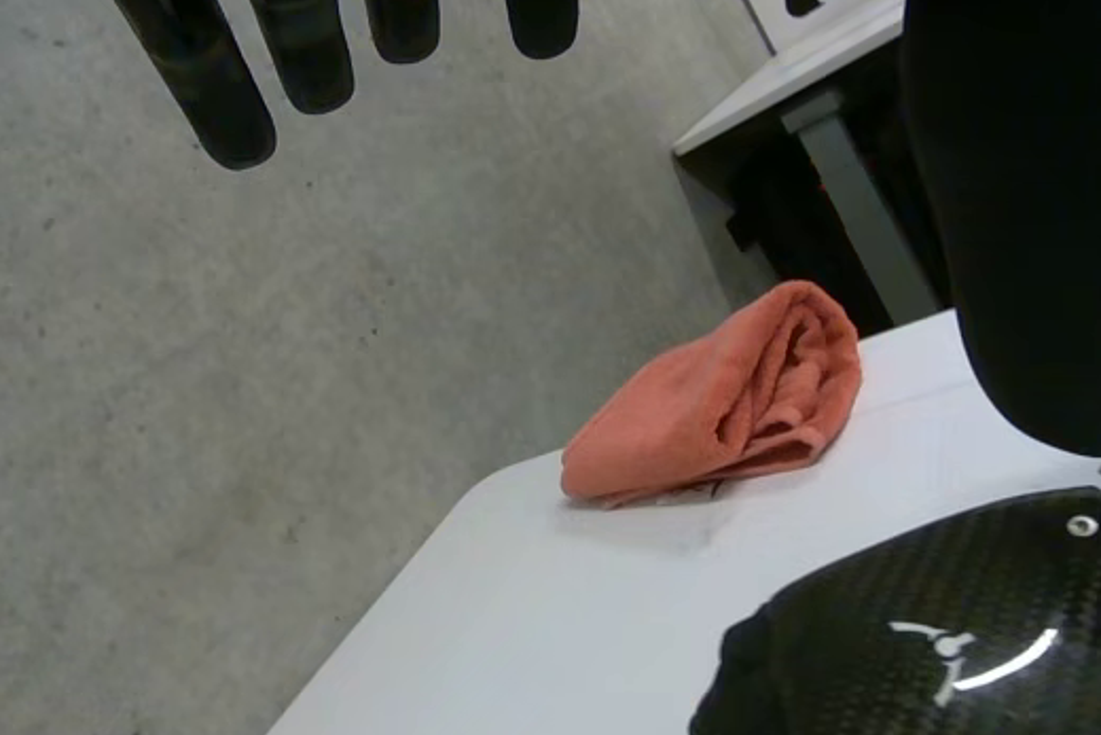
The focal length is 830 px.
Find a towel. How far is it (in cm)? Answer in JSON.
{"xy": [750, 399], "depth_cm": 59.9}
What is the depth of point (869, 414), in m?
0.589
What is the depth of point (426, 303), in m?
1.009
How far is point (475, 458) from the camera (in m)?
0.983
